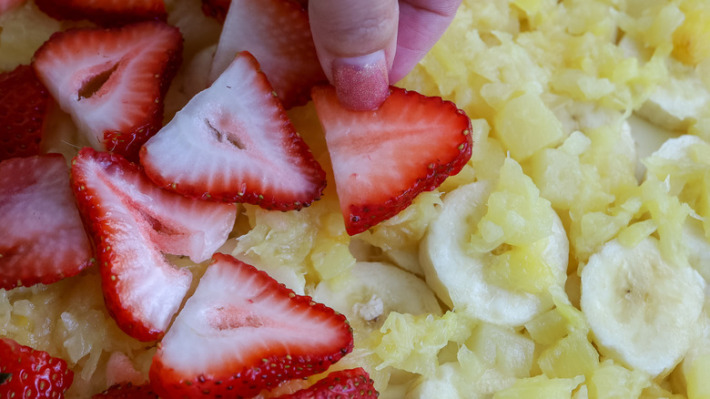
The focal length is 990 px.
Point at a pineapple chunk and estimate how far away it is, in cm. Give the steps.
Location: (527, 126)
Edge pixels: (495, 117), (563, 137)
Size in the image = √((563 − 495)² + (137 − 117)²) = 71 px
Physical size ≈ 1.6 cm
Depth = focal length × physical size / size in the image = 990 × 1.6 / 71 = 22.3 cm
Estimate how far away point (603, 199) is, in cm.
22.2
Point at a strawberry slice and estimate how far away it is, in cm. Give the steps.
Location: (143, 239)
Edge pixels: (108, 153), (172, 315)
Size in the image = √((172 − 108)² + (315 − 153)²) = 174 px
Physical size ≈ 3.4 cm
Depth = focal length × physical size / size in the image = 990 × 3.4 / 174 = 19.3 cm
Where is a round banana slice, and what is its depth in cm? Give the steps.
Location: (472, 267)
Edge pixels: (431, 223), (545, 309)
Size in the image = √((545 − 431)² + (309 − 223)²) = 143 px
Physical size ≈ 3.1 cm
Depth = focal length × physical size / size in the image = 990 × 3.1 / 143 = 21.5 cm
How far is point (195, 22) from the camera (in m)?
0.23
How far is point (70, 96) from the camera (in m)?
0.21
